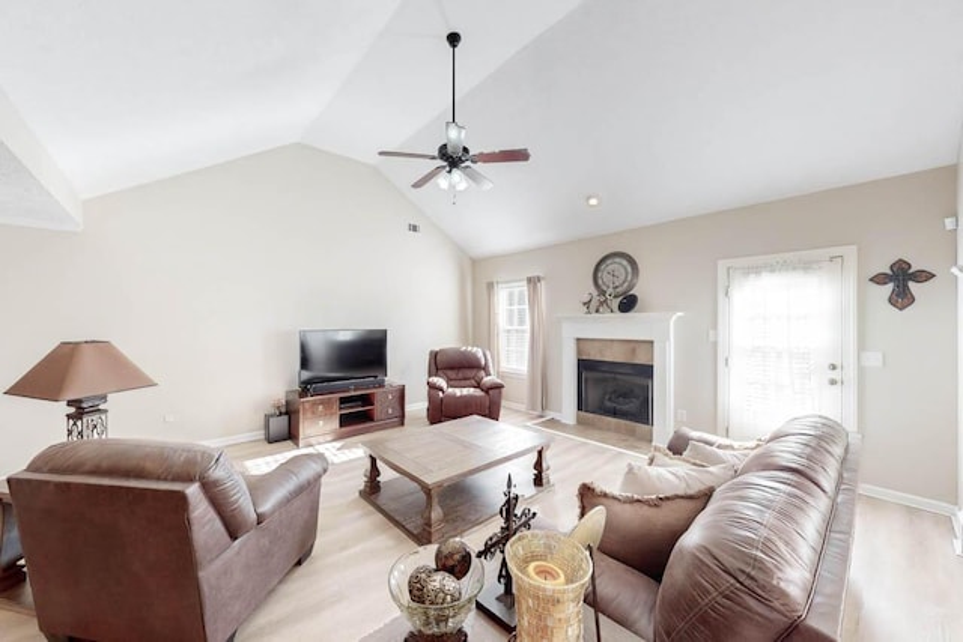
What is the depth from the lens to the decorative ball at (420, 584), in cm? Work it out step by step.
Edge pixels: (425, 565), (413, 602)
Real span across the line of sight ≈ 9.0 cm
Span in pixels = sqrt((425 - 413)^2 + (602 - 565)^2) = 39 px
Focal length ≈ 380 px
Depth = focal length * real span / span in pixels = 380 * 9.0 / 39 = 87.7 cm
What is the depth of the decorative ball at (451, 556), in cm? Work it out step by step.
Edge pixels: (457, 537), (457, 579)
Real span across the line of sight ≈ 10.8 cm
Span in pixels = 579 - 537 = 42 px
Depth = focal length * real span / span in pixels = 380 * 10.8 / 42 = 97.7 cm
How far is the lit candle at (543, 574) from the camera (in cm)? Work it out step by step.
Edge pixels: (526, 569), (565, 577)
Real span across the line of sight ≈ 8.5 cm
Span in pixels = sqrt((565 - 526)^2 + (577 - 569)^2) = 40 px
Depth = focal length * real span / span in pixels = 380 * 8.5 / 40 = 80.8 cm
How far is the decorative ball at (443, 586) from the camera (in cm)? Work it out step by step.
Edge pixels: (424, 588), (461, 588)
Real span across the line of sight ≈ 8.3 cm
Span in pixels = 461 - 424 = 37 px
Depth = focal length * real span / span in pixels = 380 * 8.3 / 37 = 85.2 cm
